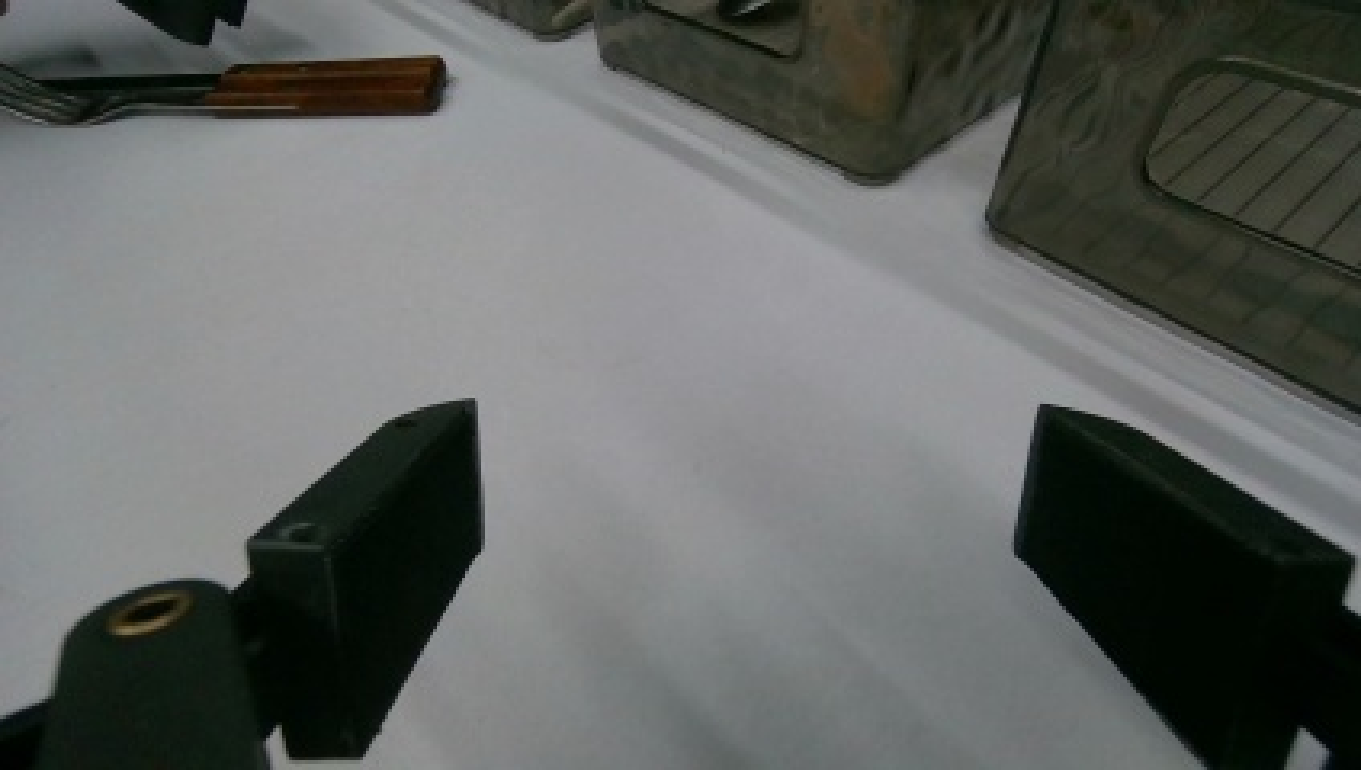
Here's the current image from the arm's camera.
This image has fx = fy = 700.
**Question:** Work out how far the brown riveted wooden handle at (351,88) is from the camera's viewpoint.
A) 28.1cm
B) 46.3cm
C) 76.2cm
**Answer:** A

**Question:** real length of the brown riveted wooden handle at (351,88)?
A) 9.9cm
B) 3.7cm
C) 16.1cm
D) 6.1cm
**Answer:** A

